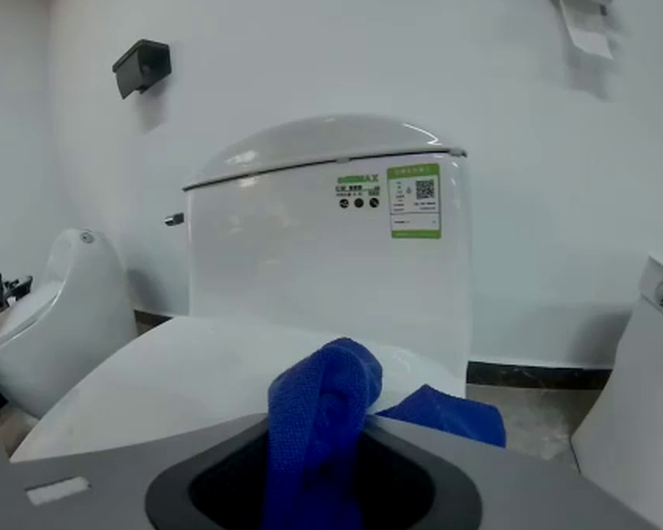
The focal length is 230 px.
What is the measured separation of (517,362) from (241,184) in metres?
0.800

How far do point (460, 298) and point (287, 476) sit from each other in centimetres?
21.8

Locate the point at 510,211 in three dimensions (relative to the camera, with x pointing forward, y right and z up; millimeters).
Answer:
(446, 389, 125)

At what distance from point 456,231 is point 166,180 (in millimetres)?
870

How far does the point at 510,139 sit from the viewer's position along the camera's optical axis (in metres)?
0.395

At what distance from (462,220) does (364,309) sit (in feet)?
0.458

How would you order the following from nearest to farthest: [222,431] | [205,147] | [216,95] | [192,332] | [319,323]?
[222,431] < [192,332] < [319,323] < [216,95] < [205,147]

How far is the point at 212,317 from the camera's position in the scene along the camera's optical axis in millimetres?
328

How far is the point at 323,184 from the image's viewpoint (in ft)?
0.848

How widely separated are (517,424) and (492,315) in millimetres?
316

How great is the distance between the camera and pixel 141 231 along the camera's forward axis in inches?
32.25

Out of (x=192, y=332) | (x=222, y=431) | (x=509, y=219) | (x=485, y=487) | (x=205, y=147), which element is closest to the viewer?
(x=485, y=487)

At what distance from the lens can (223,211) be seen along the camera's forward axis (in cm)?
29.8

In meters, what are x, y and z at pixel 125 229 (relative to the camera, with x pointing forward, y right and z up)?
(0.851, -0.924, 0.184)

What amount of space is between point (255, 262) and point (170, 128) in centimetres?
67.0

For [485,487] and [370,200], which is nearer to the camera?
[485,487]

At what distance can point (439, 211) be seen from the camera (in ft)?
0.706

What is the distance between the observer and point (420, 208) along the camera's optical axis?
0.732 feet

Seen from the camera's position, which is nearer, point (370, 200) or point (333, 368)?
point (333, 368)

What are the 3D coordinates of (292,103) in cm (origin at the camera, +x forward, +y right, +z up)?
(49.8, -8.6, 38.0)

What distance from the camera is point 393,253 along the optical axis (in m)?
0.245

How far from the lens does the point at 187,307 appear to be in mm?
905

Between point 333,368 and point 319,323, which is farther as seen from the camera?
point 319,323
